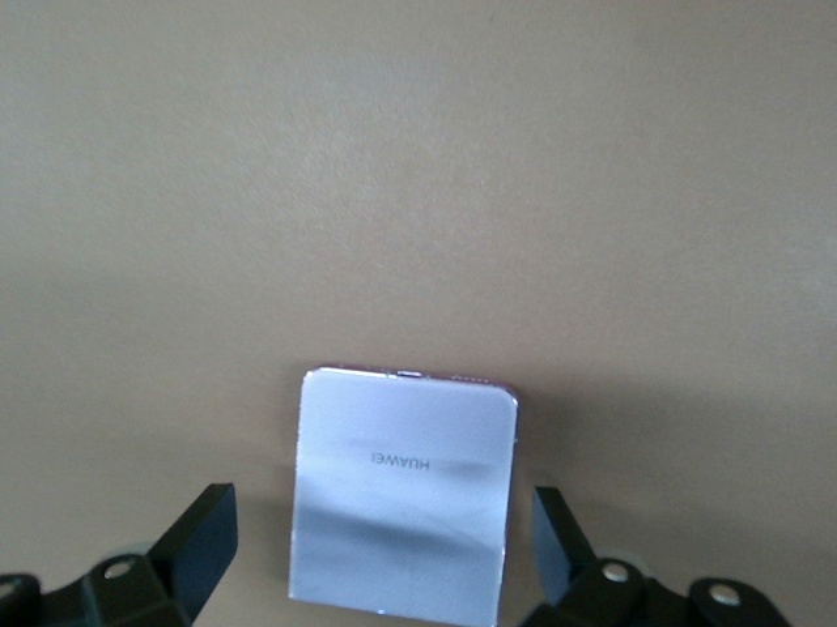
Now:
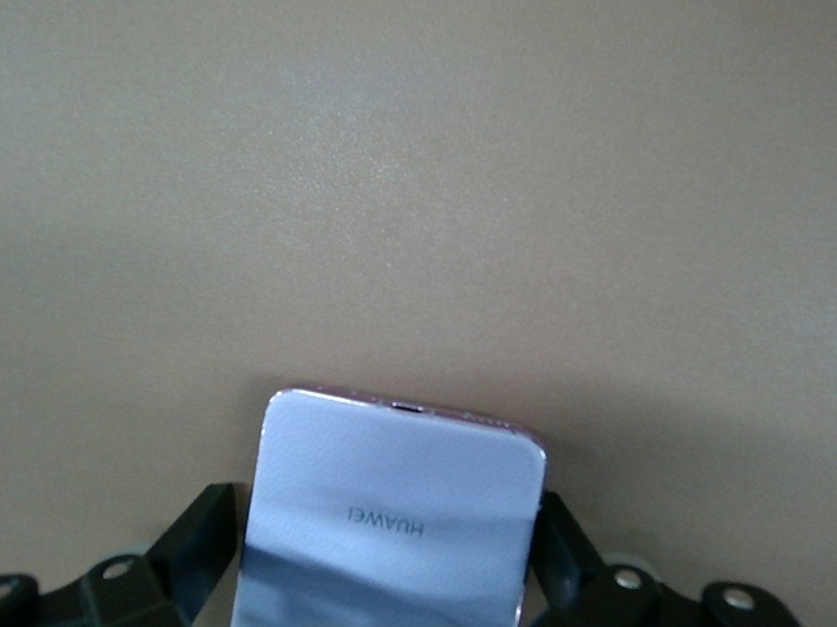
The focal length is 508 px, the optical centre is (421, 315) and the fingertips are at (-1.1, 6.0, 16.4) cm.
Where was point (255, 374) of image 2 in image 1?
[287, 361]
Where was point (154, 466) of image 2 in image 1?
[217, 443]
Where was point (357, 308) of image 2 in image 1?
[359, 302]
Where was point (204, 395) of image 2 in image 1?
[249, 382]
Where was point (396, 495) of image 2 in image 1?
[406, 440]
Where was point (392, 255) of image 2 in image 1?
[382, 257]
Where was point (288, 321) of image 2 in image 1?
[306, 318]
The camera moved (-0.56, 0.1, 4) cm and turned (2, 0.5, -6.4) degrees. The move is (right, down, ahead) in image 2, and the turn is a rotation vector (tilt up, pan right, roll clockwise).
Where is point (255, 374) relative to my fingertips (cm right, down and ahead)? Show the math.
In image 1: (287, 361)
Lens distortion: small
Without the rotation = (287, 361) rotated by (-2, -0.5, 6.4) degrees = (276, 363)
Disparity in x = 276 - 255 = 21 px
Pixels from centre = 276 - 421 = -145 px
Depth = (focal length · move right - pixels from centre · move ahead) / disparity = (508 · (-0.56) - (-145) · 4) / 21 = (-284.48 - (-580)) / 21 = 295.52 / 21 = 14.1 cm
Right of the camera = (x - centre x) · depth / focal length = (255 - 421) · 14.1 / 508 = -4.6 cm
Down from the camera = (y - centre y) · depth / focal length = (374 - 315) · 14.1 / 508 = 1.6 cm
From the fingertips = (right, down, depth) - fingertips = (-4.6, 1.6, 14.1) - (-1.1, 6.0, 16.4) = (-3.5, -4.4, -2.3) cm
If I closed now, would that point be between the fingertips? no
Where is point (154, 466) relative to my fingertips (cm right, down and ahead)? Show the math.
In image 1: (217, 443)
Lens distortion: small
Without the rotation = (217, 443) rotated by (-2, -0.5, 6.4) degrees = (196, 438)
Disparity in x = 196 - 154 = 42 px
Pixels from centre = 196 - 421 = -225 px
Depth = (focal length · move right - pixels from centre · move ahead) / disparity = (508 · (-0.56) - (-225) · 4) / 42 = (-284.48 - (-900)) / 42 = 615.52 / 42 = 14.7 cm
Right of the camera = (x - centre x) · depth / focal length = (154 - 421) · 14.7 / 508 = -7.7 cm
Down from the camera = (y - centre y) · depth / focal length = (466 - 315) · 14.7 / 508 = 4.4 cm
From the fingertips = (right, down, depth) - fingertips = (-7.7, 4.4, 14.7) - (-1.1, 6.0, 16.4) = (-6.6, -1.6, -1.7) cm
If I closed now, would that point be between the fingertips? no
